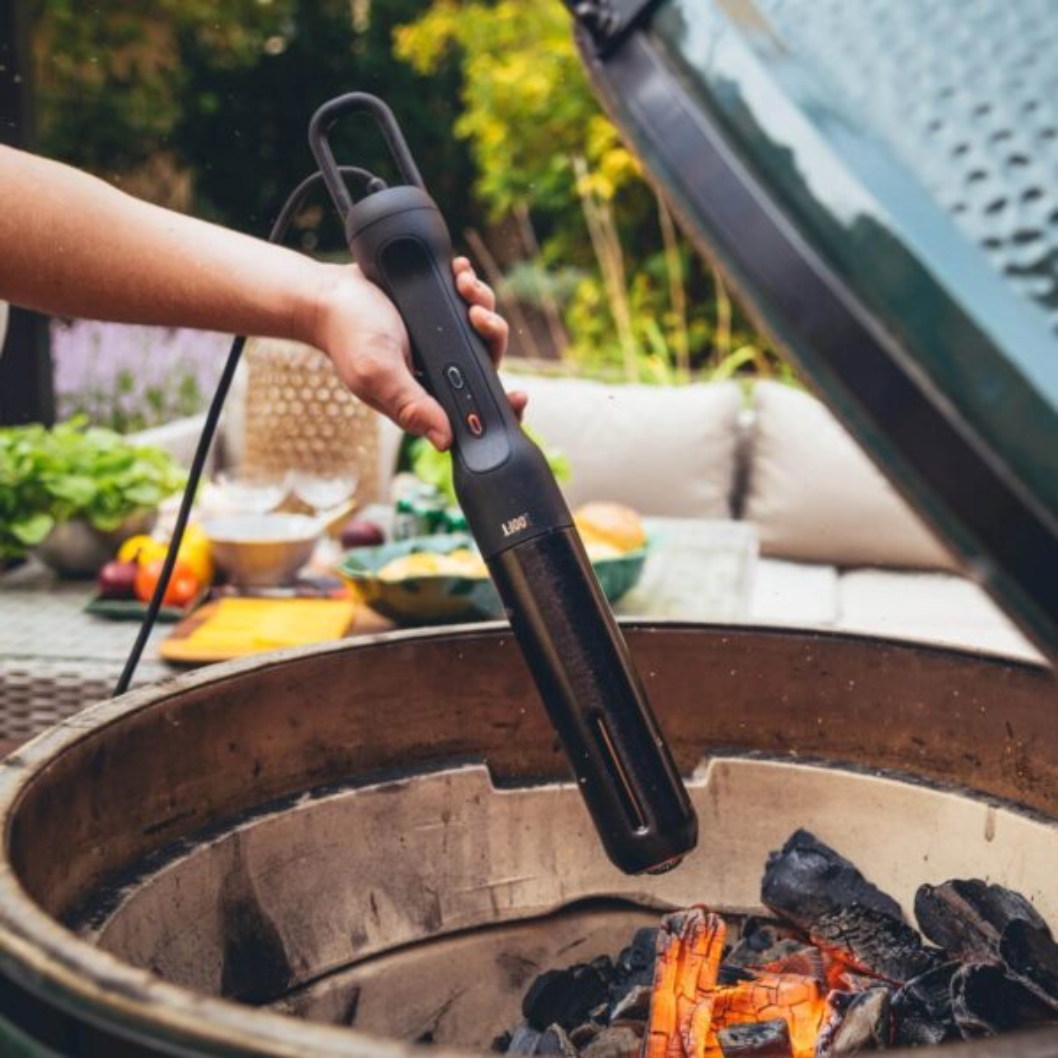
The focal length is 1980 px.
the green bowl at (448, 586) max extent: 0.28 metres
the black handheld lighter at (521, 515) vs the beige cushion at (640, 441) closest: the black handheld lighter
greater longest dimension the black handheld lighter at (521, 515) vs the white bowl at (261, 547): the black handheld lighter
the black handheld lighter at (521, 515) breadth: 0.06 metres
